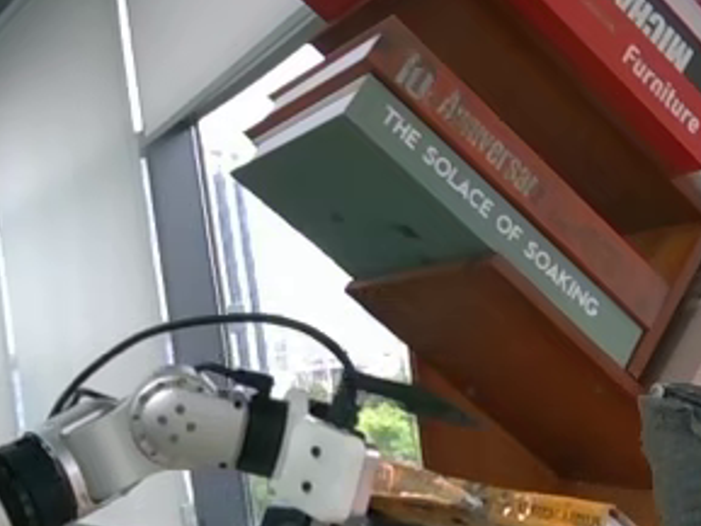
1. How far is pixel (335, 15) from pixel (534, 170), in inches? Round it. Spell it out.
seven inches
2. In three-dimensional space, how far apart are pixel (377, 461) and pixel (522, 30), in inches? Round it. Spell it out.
nine inches
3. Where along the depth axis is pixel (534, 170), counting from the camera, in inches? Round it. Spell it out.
eighteen inches
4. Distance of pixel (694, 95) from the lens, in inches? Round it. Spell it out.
twenty-one inches
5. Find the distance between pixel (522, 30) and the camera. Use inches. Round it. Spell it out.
twenty inches
